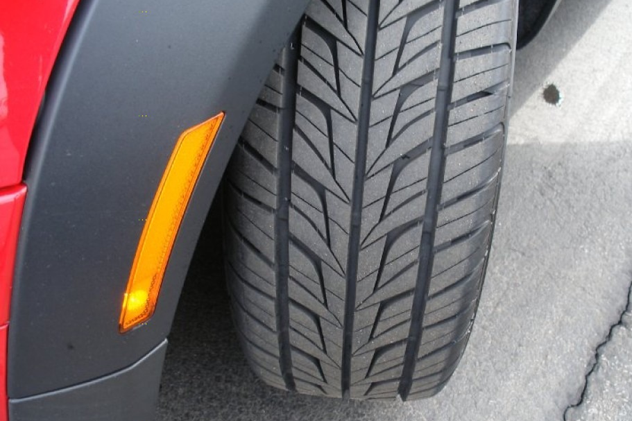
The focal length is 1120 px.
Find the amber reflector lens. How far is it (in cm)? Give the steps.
Position in the image: (166, 221)
Edges: (123, 332), (220, 113)
Size in pixels = √((220 − 123)² + (332 − 113)²) = 240 px
Physical size ≈ 16.0 cm
Distance = focal length × physical size ÷ size in pixels = 1120 × 16.0 ÷ 240 = 74.7 cm
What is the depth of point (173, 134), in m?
0.714
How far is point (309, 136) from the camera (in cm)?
79.7
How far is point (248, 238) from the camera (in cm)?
84.7
